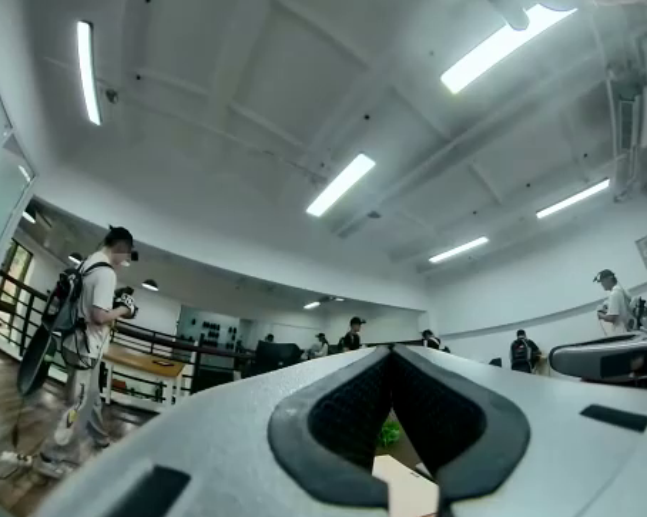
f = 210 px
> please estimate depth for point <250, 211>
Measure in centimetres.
Point <250, 211> sits about 374.1 centimetres away.
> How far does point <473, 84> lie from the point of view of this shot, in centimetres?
I'd estimate 152.1 centimetres.
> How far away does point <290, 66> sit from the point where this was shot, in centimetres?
It's roughly 198.3 centimetres from the lens.
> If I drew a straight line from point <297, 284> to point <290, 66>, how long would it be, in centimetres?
Approximately 312.6 centimetres.
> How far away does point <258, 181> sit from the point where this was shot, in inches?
Estimated at 146.1 inches.
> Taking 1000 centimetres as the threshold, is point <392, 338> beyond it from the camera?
No.
